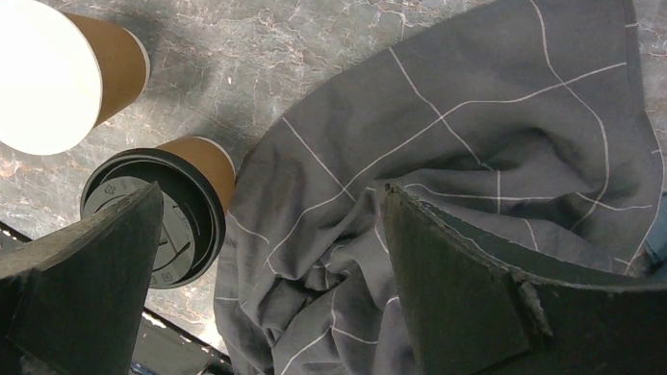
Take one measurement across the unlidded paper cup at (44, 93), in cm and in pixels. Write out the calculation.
Actual size ≈ 8.5 cm
Edge pixels: (27, 152), (68, 13)
Size in pixels = sqrt((68 - 27)^2 + (152 - 13)^2) = 145 px
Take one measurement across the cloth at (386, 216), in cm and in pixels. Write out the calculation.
Actual size ≈ 34.2 cm
Edge pixels: (216, 292), (643, 102)
Size in pixels = sqrt((643 - 216)^2 + (292 - 102)^2) = 467 px
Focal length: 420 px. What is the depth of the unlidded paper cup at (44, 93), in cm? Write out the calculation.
Depth = focal length * actual size / size in pixels = 420 * 8.5 / 145 = 24.6 cm
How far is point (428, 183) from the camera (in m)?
0.267
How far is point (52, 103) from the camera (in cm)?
23.2
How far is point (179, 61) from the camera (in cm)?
31.2
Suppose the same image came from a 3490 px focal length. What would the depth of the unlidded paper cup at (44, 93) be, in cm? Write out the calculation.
Depth = focal length * actual size / size in pixels = 3490 * 8.5 / 145 = 204.6 cm
